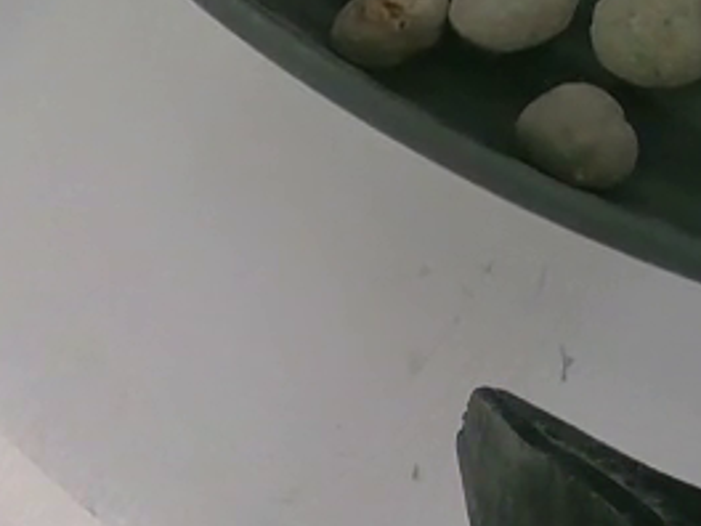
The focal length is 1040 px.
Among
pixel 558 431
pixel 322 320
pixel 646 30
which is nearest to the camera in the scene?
pixel 558 431

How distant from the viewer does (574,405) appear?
0.307m

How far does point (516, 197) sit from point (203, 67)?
0.126m

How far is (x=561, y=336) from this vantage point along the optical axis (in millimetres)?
308

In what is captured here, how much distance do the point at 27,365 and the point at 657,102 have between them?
0.684 ft

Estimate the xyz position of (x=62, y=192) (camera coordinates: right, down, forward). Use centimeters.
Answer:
(-9.6, -2.4, 33.8)

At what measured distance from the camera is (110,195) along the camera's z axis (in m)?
0.335

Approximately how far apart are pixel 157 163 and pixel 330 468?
4.38 inches

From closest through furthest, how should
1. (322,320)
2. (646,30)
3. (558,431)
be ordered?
(558,431), (646,30), (322,320)

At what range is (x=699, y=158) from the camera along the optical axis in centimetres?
30.2

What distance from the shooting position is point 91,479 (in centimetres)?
33.0

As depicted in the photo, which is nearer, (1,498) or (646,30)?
(646,30)

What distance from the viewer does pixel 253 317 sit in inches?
12.76

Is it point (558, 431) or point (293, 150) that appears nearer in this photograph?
point (558, 431)

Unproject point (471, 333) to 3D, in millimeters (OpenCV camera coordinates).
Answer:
(34, 21, 313)

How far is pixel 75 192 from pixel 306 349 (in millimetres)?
94

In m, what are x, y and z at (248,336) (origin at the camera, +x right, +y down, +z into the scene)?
(-0.032, 0.023, 0.324)

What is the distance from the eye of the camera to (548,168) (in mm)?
305

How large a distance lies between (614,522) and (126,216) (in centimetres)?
25.2

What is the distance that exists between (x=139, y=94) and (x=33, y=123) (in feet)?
0.130

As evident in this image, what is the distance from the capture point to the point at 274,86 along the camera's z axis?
328 millimetres

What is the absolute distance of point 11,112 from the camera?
13.53 inches

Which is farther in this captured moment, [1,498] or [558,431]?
[1,498]
